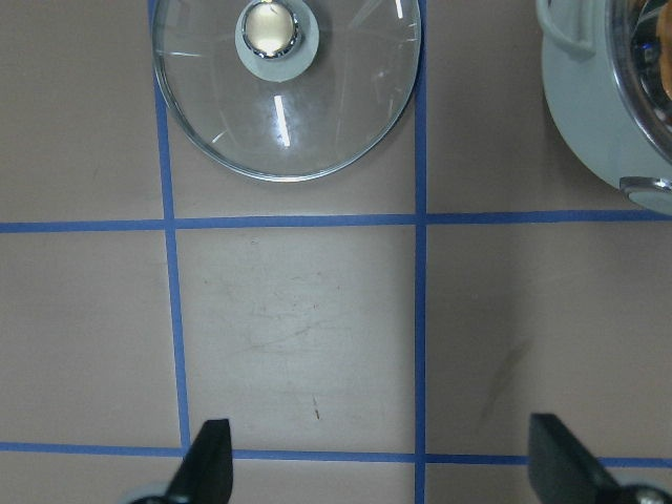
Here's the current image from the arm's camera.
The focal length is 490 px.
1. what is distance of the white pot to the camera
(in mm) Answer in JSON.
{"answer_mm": 326}
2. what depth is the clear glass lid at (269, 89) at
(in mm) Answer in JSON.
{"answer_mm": 439}
